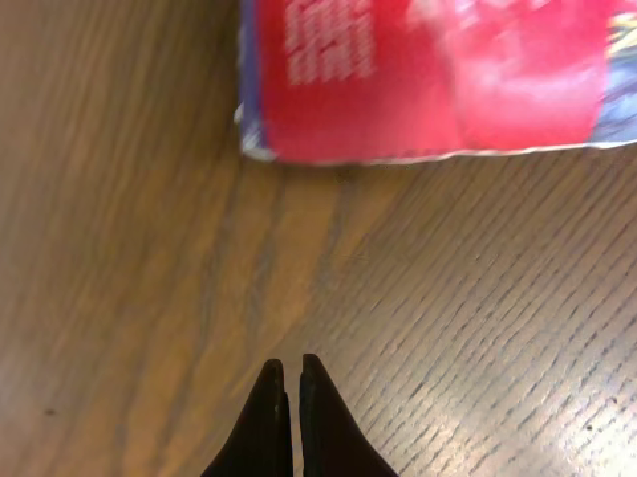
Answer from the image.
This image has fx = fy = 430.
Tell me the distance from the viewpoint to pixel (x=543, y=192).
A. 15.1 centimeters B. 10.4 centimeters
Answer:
A
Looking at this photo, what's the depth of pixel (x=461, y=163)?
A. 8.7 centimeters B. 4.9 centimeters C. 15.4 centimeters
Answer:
C
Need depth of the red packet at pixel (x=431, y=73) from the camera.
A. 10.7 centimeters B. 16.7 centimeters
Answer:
A
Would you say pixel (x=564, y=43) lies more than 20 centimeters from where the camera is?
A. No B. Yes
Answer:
A
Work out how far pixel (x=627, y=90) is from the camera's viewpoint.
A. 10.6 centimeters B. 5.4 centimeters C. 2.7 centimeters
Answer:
A
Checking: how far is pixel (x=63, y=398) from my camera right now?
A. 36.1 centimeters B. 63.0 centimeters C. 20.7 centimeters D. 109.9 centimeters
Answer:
C
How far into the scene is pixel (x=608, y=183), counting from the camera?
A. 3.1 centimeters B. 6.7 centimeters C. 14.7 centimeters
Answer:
C
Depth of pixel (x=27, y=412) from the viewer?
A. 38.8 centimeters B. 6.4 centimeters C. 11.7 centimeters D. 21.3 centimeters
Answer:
D
